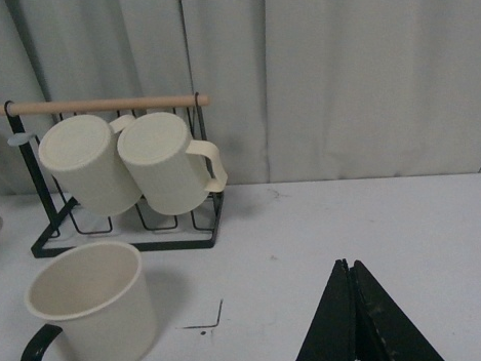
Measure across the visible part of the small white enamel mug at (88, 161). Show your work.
Physical size: about 11.2 cm
Opposite edges: (84, 114), (93, 212)
Size in the image = sqrt((93 - 84)^2 + (212 - 114)^2) = 98 px
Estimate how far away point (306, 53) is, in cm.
51.1
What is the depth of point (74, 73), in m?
0.509
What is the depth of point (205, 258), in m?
0.497
